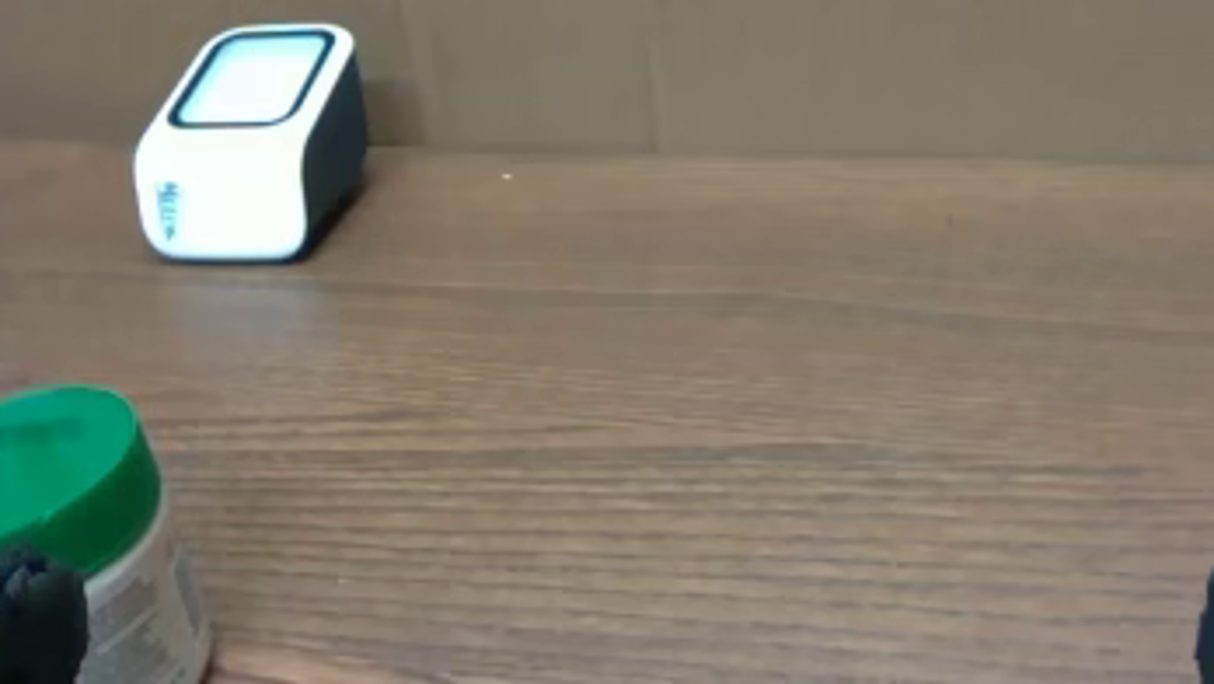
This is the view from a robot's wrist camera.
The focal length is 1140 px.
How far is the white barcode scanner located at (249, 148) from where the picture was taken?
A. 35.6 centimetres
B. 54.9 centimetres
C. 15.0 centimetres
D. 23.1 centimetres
B.
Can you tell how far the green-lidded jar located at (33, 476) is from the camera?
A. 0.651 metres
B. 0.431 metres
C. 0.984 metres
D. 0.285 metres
D.
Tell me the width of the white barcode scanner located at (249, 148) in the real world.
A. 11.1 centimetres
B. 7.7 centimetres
A.
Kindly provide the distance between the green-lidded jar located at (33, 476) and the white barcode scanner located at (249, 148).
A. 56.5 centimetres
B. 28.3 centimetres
B.
